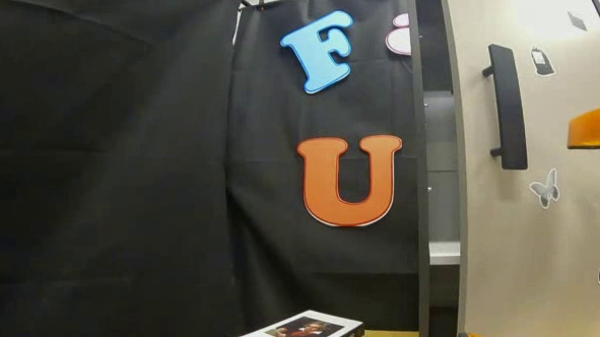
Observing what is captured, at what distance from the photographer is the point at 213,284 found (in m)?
0.89

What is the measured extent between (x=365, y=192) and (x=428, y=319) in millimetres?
517

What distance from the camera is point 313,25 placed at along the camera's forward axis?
3.639ft

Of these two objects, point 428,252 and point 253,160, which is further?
point 253,160

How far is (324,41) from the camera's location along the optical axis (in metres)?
1.09

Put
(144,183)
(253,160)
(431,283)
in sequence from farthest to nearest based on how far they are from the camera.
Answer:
1. (253,160)
2. (144,183)
3. (431,283)

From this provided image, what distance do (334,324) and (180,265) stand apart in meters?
0.47

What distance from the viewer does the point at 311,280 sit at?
2.928 feet

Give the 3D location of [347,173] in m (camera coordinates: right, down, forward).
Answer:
(0.136, 0.015, 0.922)

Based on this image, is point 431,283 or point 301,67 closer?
point 431,283

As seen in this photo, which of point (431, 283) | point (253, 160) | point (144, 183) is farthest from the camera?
point (253, 160)

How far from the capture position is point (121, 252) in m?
0.75

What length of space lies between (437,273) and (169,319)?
2.459 feet

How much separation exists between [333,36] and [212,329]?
1152 mm

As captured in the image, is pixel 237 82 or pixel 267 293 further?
pixel 237 82

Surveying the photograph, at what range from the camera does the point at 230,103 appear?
109.2 centimetres

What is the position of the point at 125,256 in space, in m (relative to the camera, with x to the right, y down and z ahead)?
(-0.484, 0.242, 0.755)

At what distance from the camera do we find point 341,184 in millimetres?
919

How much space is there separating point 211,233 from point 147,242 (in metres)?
0.20

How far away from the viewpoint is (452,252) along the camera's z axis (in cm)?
40.4

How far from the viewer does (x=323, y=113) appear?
100.8 centimetres

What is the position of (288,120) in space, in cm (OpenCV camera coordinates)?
(-4.0, -17.3, 103.0)

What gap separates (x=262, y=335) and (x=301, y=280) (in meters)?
0.35
